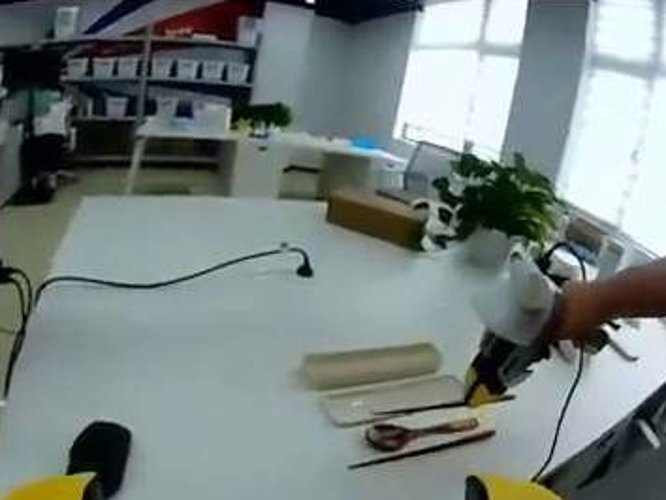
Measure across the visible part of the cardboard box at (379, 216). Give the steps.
Actual size ≈ 29.5 cm
Edges: (330, 201), (421, 230)
Apparent size = sqrt((421 - 330)^2 + (230 - 201)^2) = 96 px
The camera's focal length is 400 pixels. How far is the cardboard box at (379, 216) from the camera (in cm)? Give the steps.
Distance = focal length * actual size / apparent size = 400 * 29.5 / 96 = 122.9 cm
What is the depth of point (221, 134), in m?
3.127
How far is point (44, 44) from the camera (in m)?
4.058
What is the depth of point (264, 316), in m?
0.691
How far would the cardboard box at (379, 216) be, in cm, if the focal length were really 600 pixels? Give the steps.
Distance = focal length * actual size / apparent size = 600 * 29.5 / 96 = 184.4 cm
